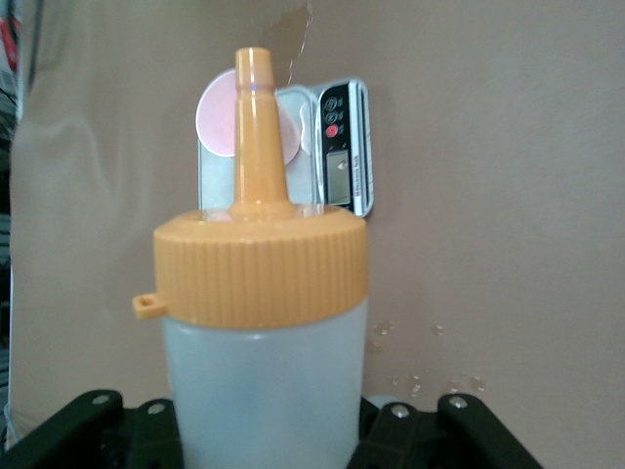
Input: The spot at <79, 333> or the spot at <225, 199>: which one is farther away from the camera?
Output: My answer is the spot at <79, 333>.
Input: Nearer to camera: the spot at <208, 154>, or the spot at <600, 377>?
Output: The spot at <600, 377>.
Input: How far does the spot at <225, 199> sit from the spot at <601, 173>? In centimetres, please.
Output: About 36.0 centimeters.
